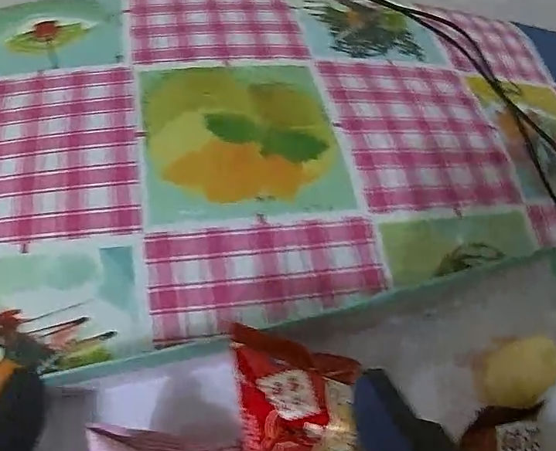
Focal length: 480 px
Input: Who's farther from the camera here, the point at column 376, row 178 or the point at column 60, row 171?
Output: the point at column 376, row 178
Input: Compute the depth of the point at column 158, row 272 in camera coordinates.
Output: approx. 22.4 cm
Input: Quick one: depth of the point at column 156, row 91?
Output: approx. 27.8 cm
Input: Which is the closer of the two, the point at column 190, row 246 or the point at column 315, row 167?
Output: the point at column 190, row 246
Input: Estimate the distance between the camera and the point at column 548, row 418.
Output: approx. 22.0 cm
Input: The point at column 548, row 418 from the point at column 190, row 246, distance?
Output: approx. 22.1 cm
Input: I want to know how far the point at column 376, row 178 is from the point at column 158, row 272.
Output: approx. 13.8 cm
